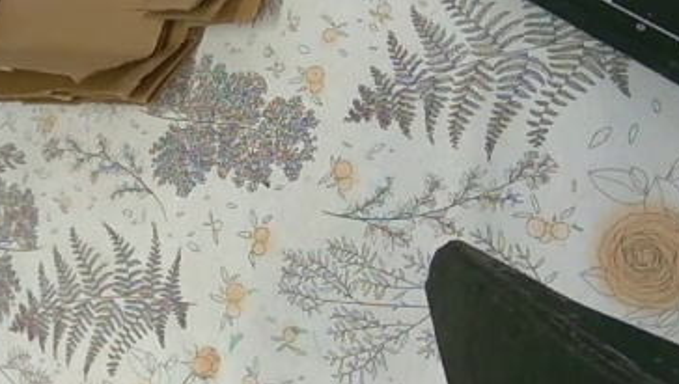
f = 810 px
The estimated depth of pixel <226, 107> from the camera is 488 mm.
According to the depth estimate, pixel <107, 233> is 515 mm from the camera.
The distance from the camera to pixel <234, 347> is 457 mm.
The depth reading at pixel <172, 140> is 502 mm.
